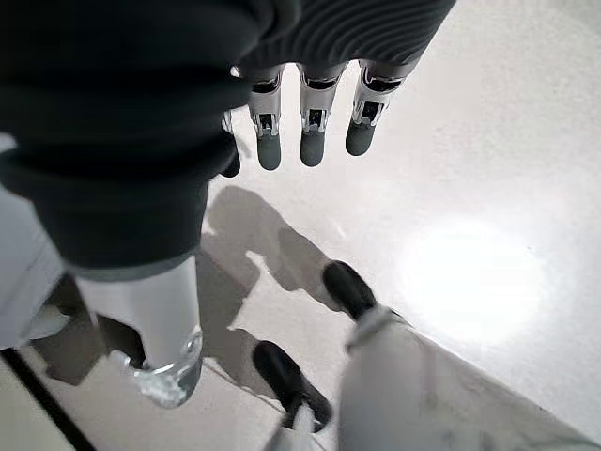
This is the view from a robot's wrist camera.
- the spot at pixel [21, 351] or the spot at pixel [384, 303] in front: the spot at pixel [384, 303]
- distance to the spot at pixel [210, 361] minus distance to the spot at pixel [597, 147]: 17 centimetres
- lens-to-spot at pixel [586, 30] distance: 54 centimetres
- the spot at pixel [71, 379] distance from viewpoint: 79 centimetres
- the spot at pixel [599, 149] camera depth: 54 centimetres
